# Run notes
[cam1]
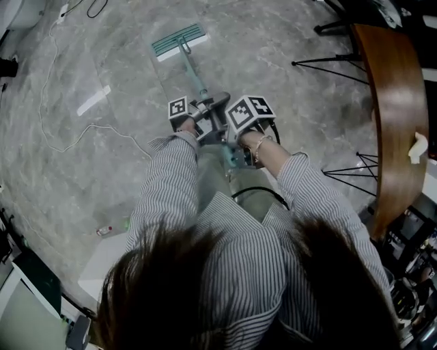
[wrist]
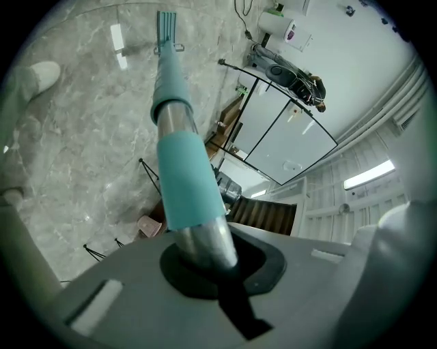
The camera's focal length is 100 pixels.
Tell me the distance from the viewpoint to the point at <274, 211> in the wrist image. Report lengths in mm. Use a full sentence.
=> From the lens, the point at <274, 211> in the wrist image is about 2767 mm away.
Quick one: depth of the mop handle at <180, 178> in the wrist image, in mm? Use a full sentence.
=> The depth of the mop handle at <180, 178> in the wrist image is 69 mm.
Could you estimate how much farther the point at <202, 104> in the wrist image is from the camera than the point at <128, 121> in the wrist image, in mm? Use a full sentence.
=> The extra depth of the point at <202, 104> in the wrist image over the point at <128, 121> in the wrist image is 628 mm.
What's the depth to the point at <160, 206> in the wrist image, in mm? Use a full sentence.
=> The camera is separated from the point at <160, 206> in the wrist image by 1362 mm.
